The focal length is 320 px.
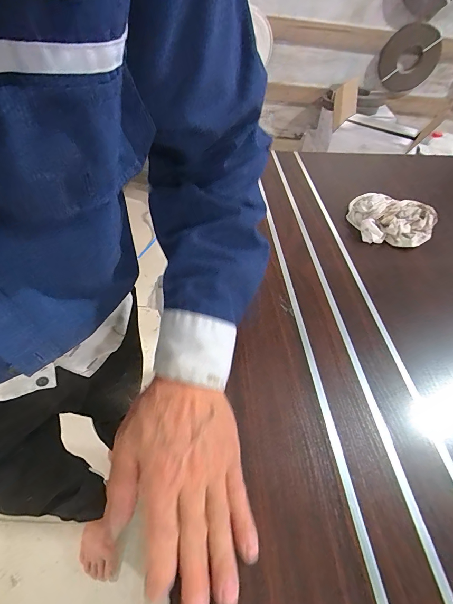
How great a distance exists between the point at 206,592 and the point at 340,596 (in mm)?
98

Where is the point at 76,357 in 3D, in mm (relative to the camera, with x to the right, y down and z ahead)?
(-193, 71, 408)

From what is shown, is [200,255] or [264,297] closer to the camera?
[200,255]

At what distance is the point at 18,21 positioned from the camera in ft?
0.439

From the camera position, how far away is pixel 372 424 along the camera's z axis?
30.9 cm

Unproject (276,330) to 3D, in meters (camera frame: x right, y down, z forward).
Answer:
(0.060, 0.033, 0.374)

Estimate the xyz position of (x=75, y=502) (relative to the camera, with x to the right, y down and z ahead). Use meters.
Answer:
(-0.358, 0.474, 0.750)

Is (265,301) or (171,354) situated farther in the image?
(265,301)

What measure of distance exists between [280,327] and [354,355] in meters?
0.089

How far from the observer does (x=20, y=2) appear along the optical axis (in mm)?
131

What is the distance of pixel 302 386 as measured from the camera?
330mm

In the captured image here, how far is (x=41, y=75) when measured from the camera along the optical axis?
0.146 metres

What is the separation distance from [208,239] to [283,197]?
0.344 meters

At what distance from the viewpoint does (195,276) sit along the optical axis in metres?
0.275

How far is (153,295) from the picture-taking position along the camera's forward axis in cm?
48.5

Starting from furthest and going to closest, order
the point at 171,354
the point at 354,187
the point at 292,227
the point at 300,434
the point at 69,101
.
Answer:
the point at 354,187
the point at 292,227
the point at 300,434
the point at 171,354
the point at 69,101

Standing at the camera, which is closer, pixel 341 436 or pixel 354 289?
pixel 341 436

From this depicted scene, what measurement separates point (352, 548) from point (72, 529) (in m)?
0.985

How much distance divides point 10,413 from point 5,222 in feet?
1.220

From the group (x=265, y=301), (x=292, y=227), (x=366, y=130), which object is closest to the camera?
(x=265, y=301)

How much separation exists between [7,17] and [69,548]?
1.162 m

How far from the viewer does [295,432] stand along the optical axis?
30.0 centimetres

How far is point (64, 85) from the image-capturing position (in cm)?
15.0
